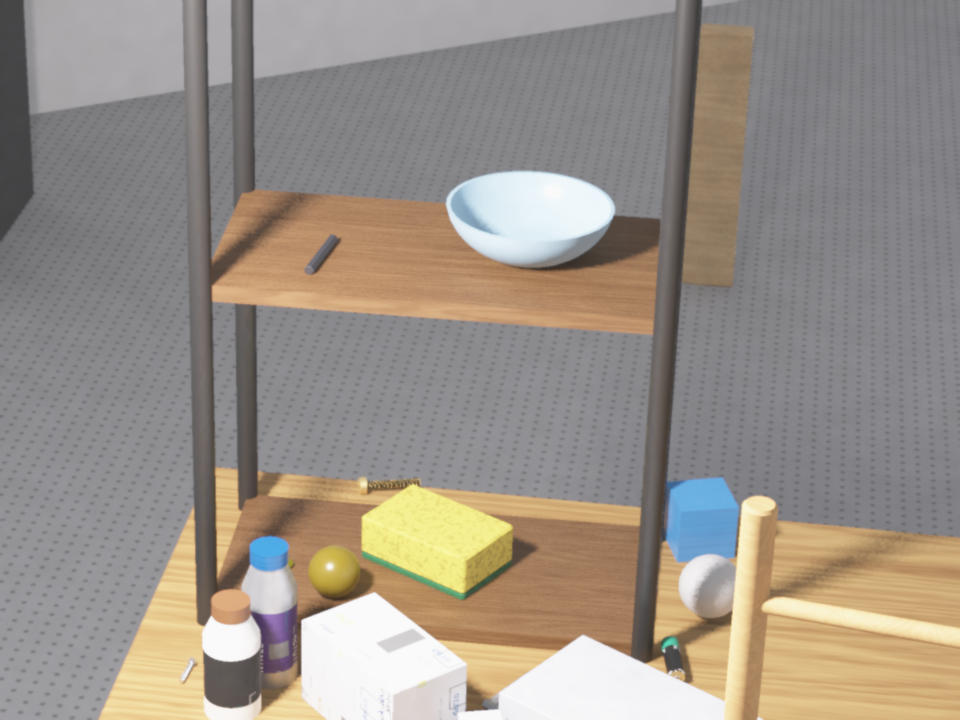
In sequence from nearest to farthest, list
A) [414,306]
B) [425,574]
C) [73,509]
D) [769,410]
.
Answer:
1. [414,306]
2. [425,574]
3. [73,509]
4. [769,410]

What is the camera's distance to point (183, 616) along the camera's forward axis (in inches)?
85.72

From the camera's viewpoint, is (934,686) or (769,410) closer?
(934,686)

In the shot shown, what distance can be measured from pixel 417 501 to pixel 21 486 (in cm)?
188.7

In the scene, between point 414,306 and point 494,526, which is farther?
point 494,526

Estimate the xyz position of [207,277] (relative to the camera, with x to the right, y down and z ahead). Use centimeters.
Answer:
(-20.8, -6.3, 201.9)

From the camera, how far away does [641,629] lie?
83.52 inches

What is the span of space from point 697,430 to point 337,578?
6.988ft

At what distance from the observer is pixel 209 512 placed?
6.939 feet

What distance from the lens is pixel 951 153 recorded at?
5.270 metres

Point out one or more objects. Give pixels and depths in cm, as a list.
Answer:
- bowl [530,217]: 213.4 cm

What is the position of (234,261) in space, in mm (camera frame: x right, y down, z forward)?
(-192, -77, 2067)

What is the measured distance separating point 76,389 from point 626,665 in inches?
93.32

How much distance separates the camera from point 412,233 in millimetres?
2123

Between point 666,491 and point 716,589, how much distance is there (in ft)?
0.495

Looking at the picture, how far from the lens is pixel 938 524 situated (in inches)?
157.57

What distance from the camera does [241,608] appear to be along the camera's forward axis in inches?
79.10

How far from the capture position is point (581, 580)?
222.0cm
